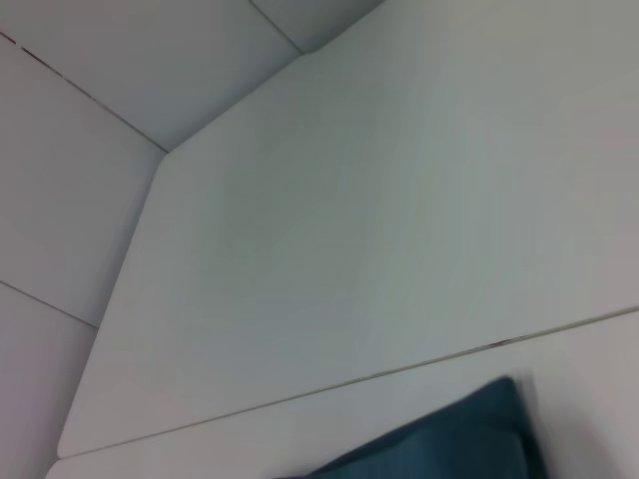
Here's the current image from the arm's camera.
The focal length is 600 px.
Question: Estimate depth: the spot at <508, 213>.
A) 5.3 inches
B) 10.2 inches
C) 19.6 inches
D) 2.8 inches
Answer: C

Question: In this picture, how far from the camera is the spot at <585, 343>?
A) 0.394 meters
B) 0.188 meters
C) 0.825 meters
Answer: A

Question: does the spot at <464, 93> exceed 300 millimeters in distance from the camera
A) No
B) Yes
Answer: B

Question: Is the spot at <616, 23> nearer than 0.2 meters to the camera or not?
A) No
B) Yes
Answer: A

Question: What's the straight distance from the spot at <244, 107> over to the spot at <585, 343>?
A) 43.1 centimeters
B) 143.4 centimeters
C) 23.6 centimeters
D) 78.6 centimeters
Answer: D

